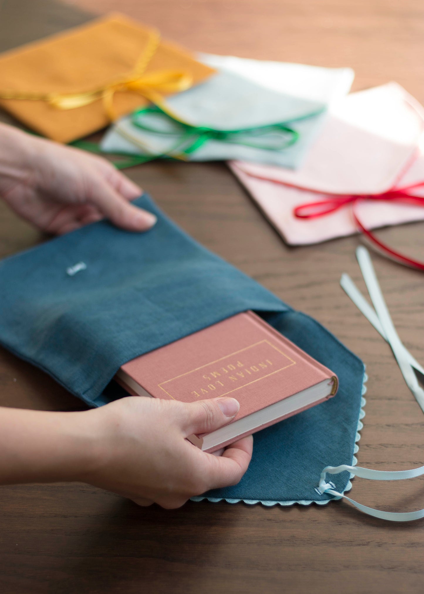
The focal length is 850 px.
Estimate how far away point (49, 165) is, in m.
0.687
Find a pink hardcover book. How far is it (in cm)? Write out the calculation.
Pixel: (234, 375)
Edge pixels: (120, 370), (336, 380)
Span in pixels = √((336 - 120)² + (380 - 370)²) = 216 px
True span ≈ 13.0 cm
Distance from the camera = focal length · true span / span in pixels = 850 · 13.0 / 216 = 51.2 cm
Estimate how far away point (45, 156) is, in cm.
68.6
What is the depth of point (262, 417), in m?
0.501
